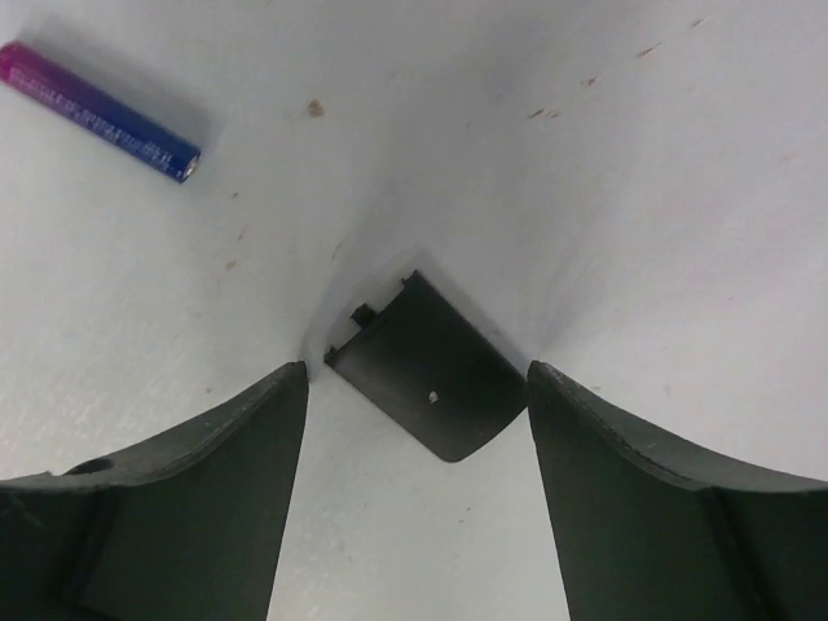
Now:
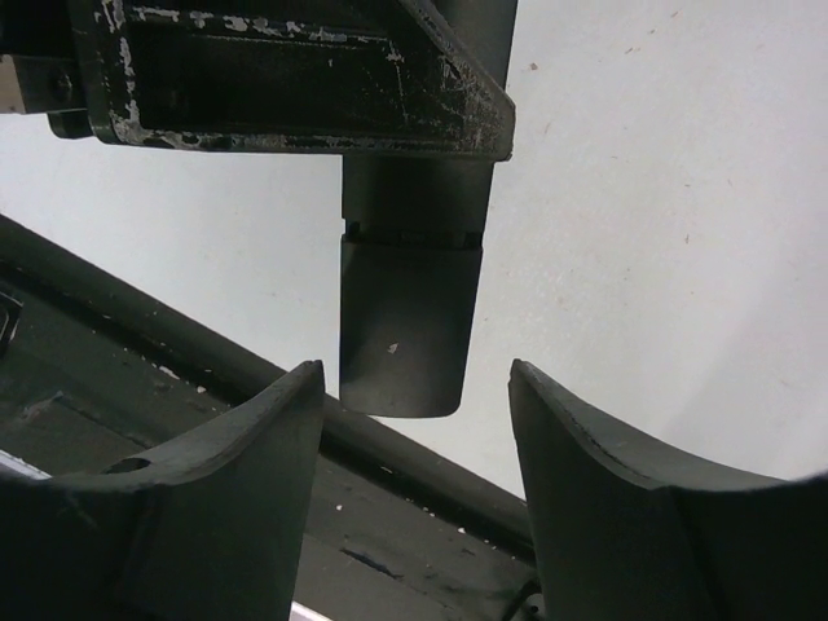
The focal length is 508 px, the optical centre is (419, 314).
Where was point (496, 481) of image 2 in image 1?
out of view
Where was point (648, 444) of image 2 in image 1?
on the gripper
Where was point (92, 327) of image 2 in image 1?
out of view
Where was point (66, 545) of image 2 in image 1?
on the gripper
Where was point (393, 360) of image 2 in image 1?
moved
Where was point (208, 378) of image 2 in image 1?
out of view
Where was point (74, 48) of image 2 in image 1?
moved
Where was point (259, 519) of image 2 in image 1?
on the gripper
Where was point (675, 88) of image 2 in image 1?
[612, 204]
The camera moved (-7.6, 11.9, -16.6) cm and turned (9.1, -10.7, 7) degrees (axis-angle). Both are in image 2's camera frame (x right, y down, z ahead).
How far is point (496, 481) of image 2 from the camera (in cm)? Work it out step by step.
In image 1: out of view, so can't triangulate
Estimated depth ≈ 36.3 cm
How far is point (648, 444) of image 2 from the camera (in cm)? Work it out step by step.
In image 1: it moves with the camera, so can't triangulate
Estimated depth ≈ 8.6 cm
